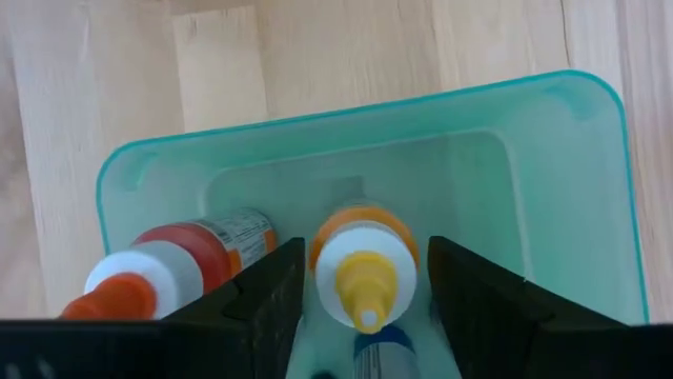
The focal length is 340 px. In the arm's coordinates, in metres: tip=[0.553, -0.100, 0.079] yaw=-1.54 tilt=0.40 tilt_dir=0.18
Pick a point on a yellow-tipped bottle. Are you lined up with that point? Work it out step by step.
Yellow-tipped bottle: at (366, 279)
Spot straight below the gripper: (371, 252)
Offset right in the image ~ -0.002 m
Offset up in the image ~ -0.002 m
Image right, in the arm's axes = (cos(yaw), sin(yaw)) = (cos(-1.54), sin(-1.54)) = (0.031, -1.000)
Image up, in the arm's axes = (-sin(yaw), cos(yaw)) = (1.000, 0.031)
Move = offset right * image right + offset up * image up = -0.002 * (0.031, -1.000) + (-0.002) * (1.000, 0.031) = (-0.002, 0.002) m
New position = tip + move = (0.553, -0.100) + (-0.002, 0.002) = (0.551, -0.098) m
Distance to move = sqrt((-0.002)**2 + 0.002**2) = 0.003 m
Lined up (within 0.02 m)? 0.003 < 0.02, so yes
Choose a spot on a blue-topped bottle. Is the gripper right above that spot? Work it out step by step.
Blue-topped bottle: at (384, 345)
Spot straight below the gripper: (371, 252)
Offset right in the image ~ 0.007 m
Offset up in the image ~ -0.049 m
Image right, in the arm's axes = (cos(yaw), sin(yaw)) = (cos(-1.54), sin(-1.54)) = (0.031, -1.000)
Image up, in the arm's axes = (-sin(yaw), cos(yaw)) = (1.000, 0.031)
Move = offset right * image right + offset up * image up = 0.007 * (0.031, -1.000) + (-0.049) * (1.000, 0.031) = (-0.049, -0.009) m
New position = tip + move = (0.553, -0.100) + (-0.049, -0.009) = (0.504, -0.109) m
Distance to move = sqrt((-0.049)**2 + (-0.009)**2) = 0.050 m
Lined up (within 0.02 m)? 0.050 >= 0.02, so no
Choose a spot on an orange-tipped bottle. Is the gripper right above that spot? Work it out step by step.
Orange-tipped bottle: at (158, 276)
Spot straight below the gripper: (371, 252)
Offset right in the image ~ -0.054 m
Offset up in the image ~ -0.003 m
Image right, in the arm's axes = (cos(yaw), sin(yaw)) = (cos(-1.54), sin(-1.54)) = (0.031, -1.000)
Image up, in the arm's axes = (-sin(yaw), cos(yaw)) = (1.000, 0.031)
Move = offset right * image right + offset up * image up = -0.054 * (0.031, -1.000) + (-0.003) * (1.000, 0.031) = (-0.005, 0.054) m
New position = tip + move = (0.553, -0.100) + (-0.005, 0.054) = (0.548, -0.046) m
Distance to move = sqrt((-0.005)**2 + 0.054**2) = 0.054 m
Lined up (within 0.02 m)? 0.054 >= 0.02, so no
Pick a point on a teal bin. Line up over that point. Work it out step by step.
Teal bin: at (616, 167)
Spot straight below the gripper: (371, 252)
Offset right in the image ~ 0.125 m
Offset up in the image ~ 0.034 m
Image right, in the arm's axes = (cos(yaw), sin(yaw)) = (cos(-1.54), sin(-1.54)) = (0.031, -1.000)
Image up, in the arm's axes = (-sin(yaw), cos(yaw)) = (1.000, 0.031)
Move = offset right * image right + offset up * image up = 0.125 * (0.031, -1.000) + 0.034 * (1.000, 0.031) = (0.038, -0.124) m
New position = tip + move = (0.553, -0.100) + (0.038, -0.124) = (0.591, -0.224) m
Distance to move = sqrt(0.038**2 + (-0.124)**2) = 0.130 m
Already lined up (within 0.02 m)? 0.130 >= 0.02, so no
